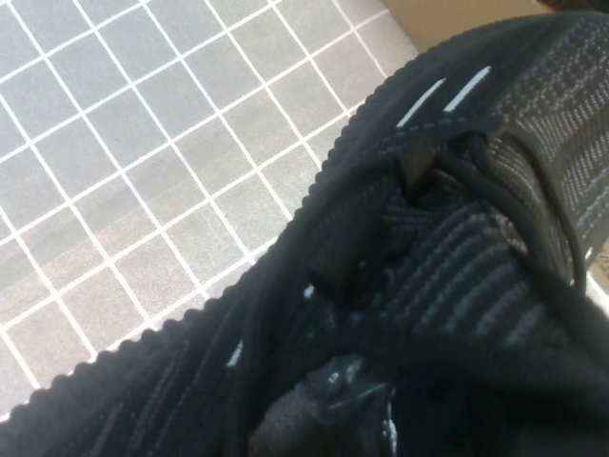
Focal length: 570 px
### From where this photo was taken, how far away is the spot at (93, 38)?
40.3 centimeters

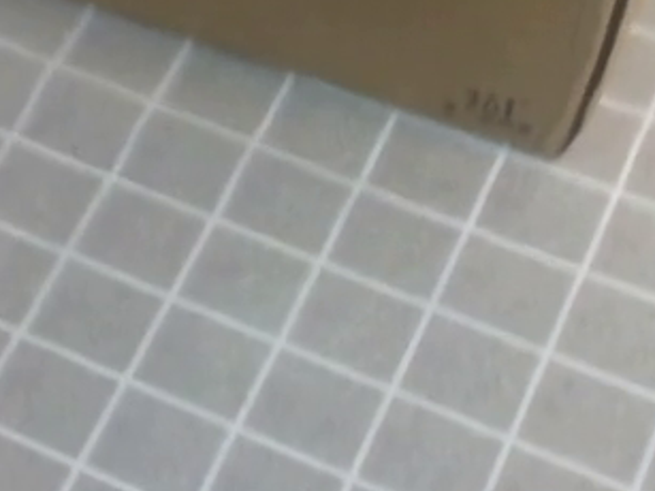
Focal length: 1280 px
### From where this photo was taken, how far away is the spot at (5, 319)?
50.9 centimeters

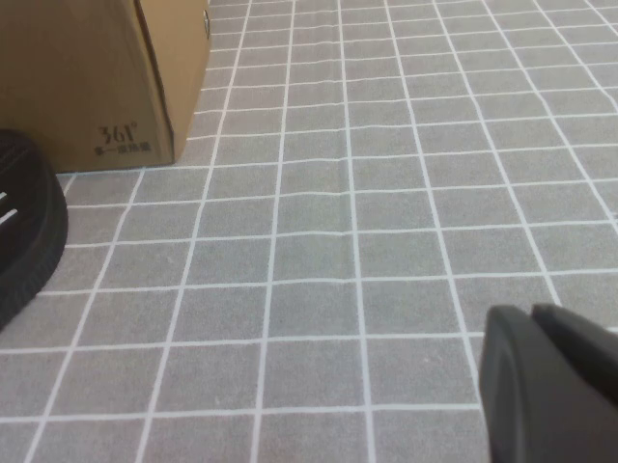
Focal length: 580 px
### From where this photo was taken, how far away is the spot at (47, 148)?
39.7 centimeters

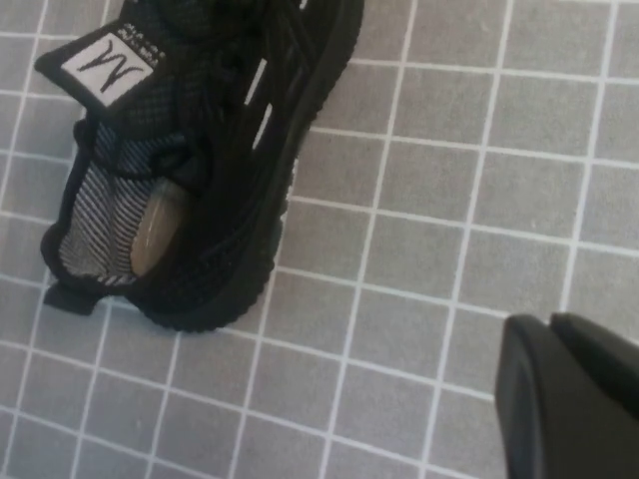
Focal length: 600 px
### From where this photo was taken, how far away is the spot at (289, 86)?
29.3 centimeters

